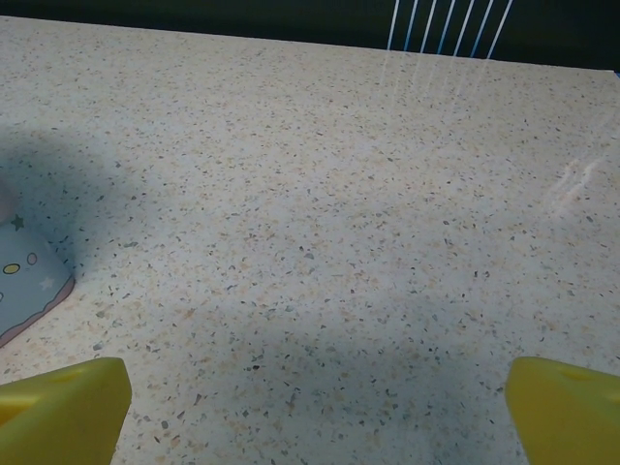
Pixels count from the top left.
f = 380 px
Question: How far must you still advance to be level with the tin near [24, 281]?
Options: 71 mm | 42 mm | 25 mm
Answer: 71 mm

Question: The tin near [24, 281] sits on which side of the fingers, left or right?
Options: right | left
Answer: left

